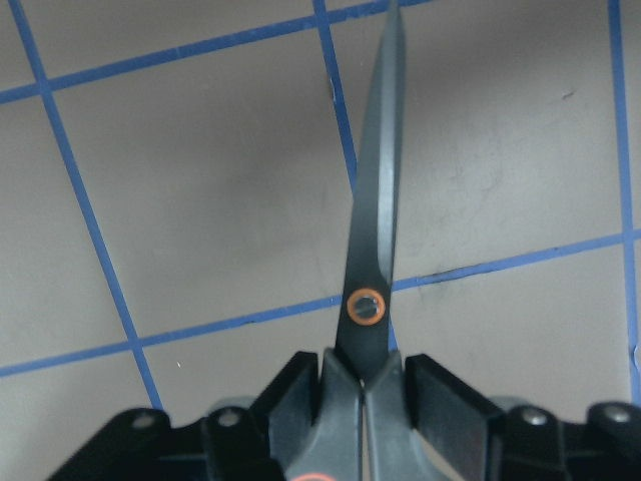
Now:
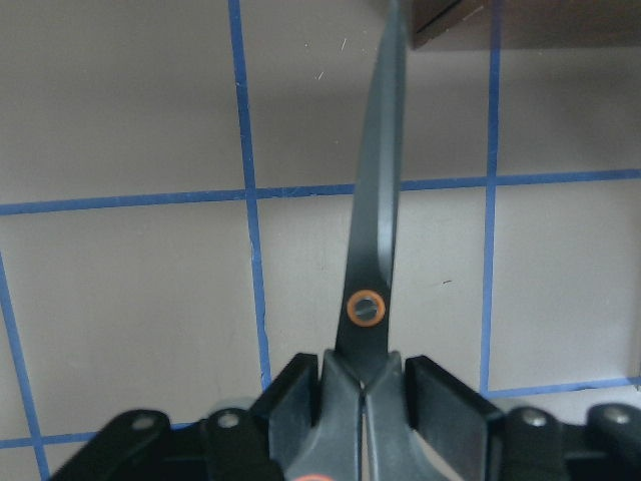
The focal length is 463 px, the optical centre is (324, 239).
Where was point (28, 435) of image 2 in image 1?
[124, 338]
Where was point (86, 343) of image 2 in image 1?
[169, 224]
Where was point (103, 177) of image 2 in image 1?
[158, 28]
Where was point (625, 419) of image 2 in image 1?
on the gripper
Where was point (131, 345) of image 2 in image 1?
[217, 220]
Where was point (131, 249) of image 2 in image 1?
[201, 107]
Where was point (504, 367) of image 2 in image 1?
out of view
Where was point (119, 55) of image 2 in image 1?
out of view
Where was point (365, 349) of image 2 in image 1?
moved
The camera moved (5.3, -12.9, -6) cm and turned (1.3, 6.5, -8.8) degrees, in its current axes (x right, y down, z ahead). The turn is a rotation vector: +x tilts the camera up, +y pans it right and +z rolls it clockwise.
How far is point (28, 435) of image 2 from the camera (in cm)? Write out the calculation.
In image 1: (124, 338)
Lens distortion: small
With the camera's turn undone = (124, 338) rotated by (-1.3, -6.5, 8.8) degrees = (42, 317)
Parallax in y = 317 - 435 = -118 px
Pixels from centre = 317 - 239 = 78 px
Depth = (focal length * move down - pixels from centre * move ahead) / parallax = (463 * (-12.9) - 78 * (-6)) / (-118) = (-5972.7 - (-468)) / (-118) = -5504.7 / (-118) = 46.6 cm
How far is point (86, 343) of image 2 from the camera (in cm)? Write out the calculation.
In image 1: (169, 224)
Lens distortion: small
With the camera's turn undone = (169, 224) rotated by (-1.3, -6.5, 8.8) degrees = (112, 205)
Parallax in y = 205 - 343 = -138 px
Pixels from centre = 205 - 239 = -34 px
Depth = (focal length * move down - pixels from centre * move ahead) / parallax = (463 * (-12.9) - (-34) * (-6)) / (-138) = (-5972.7 - 204) / (-138) = -6176.7 / (-138) = 44.8 cm
